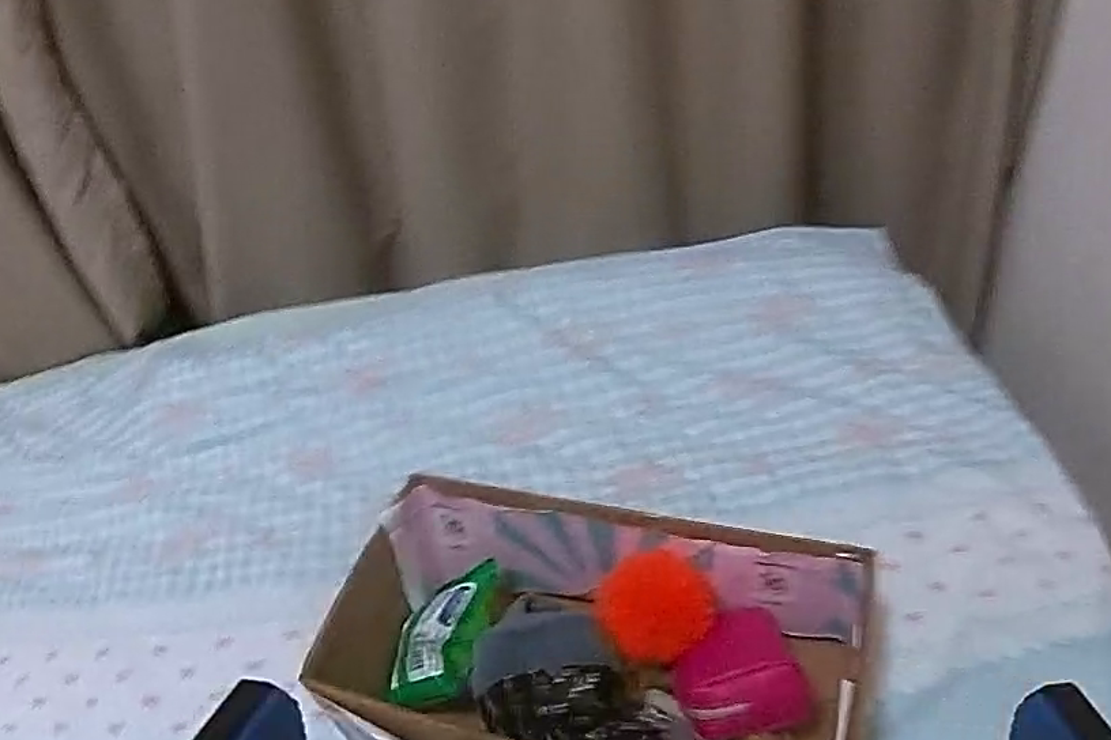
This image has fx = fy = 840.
Q: If I push the pink pouch from its left side, will it move toward the centre or away from the centre of the photo? Answer in JSON.
A: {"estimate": "away from the centre"}
Q: Would the pink pouch have to move leftward in the picture to reach its centre? Answer in JSON.
A: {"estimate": "yes"}
